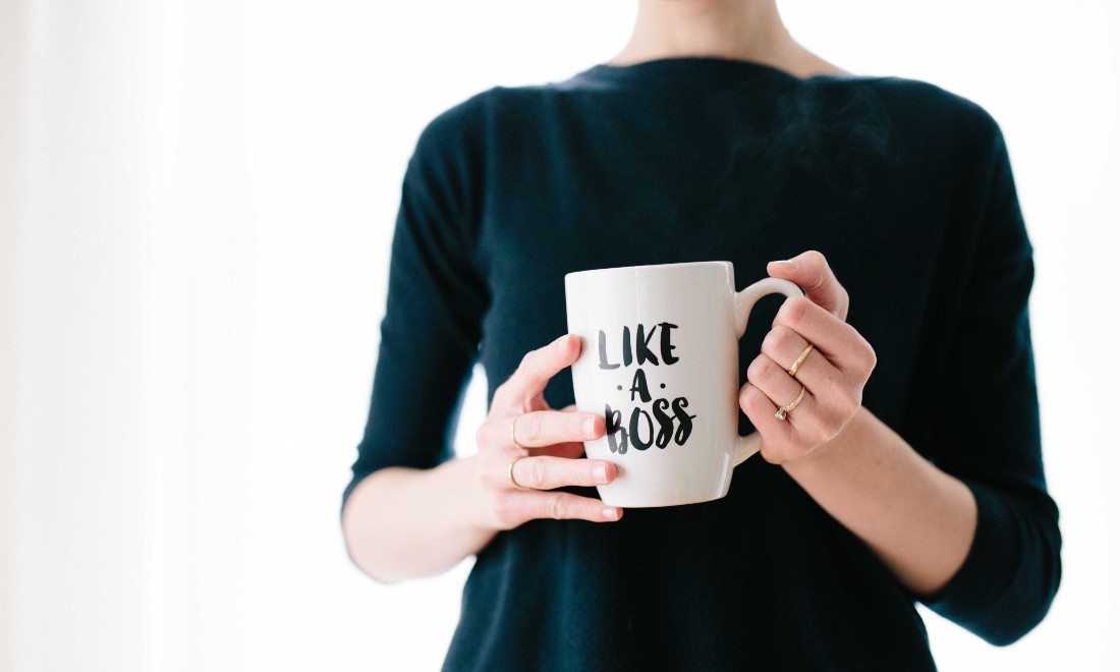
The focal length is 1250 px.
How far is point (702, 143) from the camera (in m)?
0.81
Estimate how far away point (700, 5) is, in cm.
85.1
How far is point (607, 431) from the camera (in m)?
0.64
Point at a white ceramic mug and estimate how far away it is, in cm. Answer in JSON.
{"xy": [663, 376], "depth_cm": 62.0}
